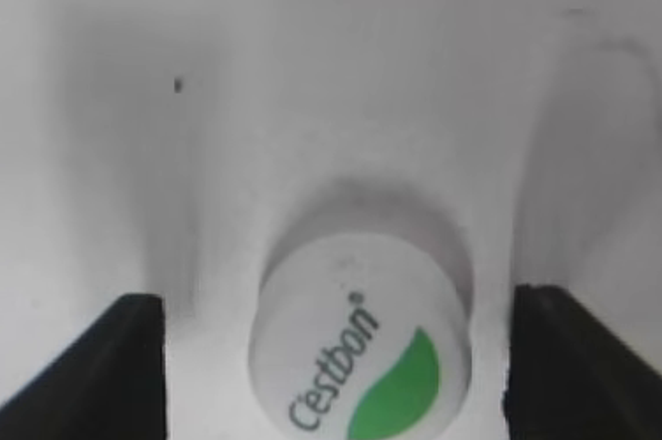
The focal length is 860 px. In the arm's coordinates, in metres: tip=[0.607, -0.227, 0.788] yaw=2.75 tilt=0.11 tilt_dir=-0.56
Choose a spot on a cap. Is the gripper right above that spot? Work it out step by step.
Cap: pixel (360, 358)
Where the gripper would land: (339, 355)
Gap right in the picture ≈ 0.004 m
Gap up in the picture ≈ 0.006 m
Picture right, in the arm's axes = (cos(yaw), sin(yaw)) = (cos(2.75), sin(2.75)) = (-0.924, 0.382)
Picture up, in the arm's axes = (-sin(yaw), cos(yaw)) = (-0.382, -0.924)
Move = gap right × picture right + gap up × picture up = 0.004 × (-0.924, 0.382) + 0.006 × (-0.382, -0.924) = (-0.006, -0.004) m
New position = tip + move = (0.607, -0.227) + (-0.006, -0.004) = (0.601, -0.231) m
Distance to move = √((-0.006)² + (-0.004)²) = 0.007 m
Lined up (within 0.02 m)? 0.007 < 0.02, so yes
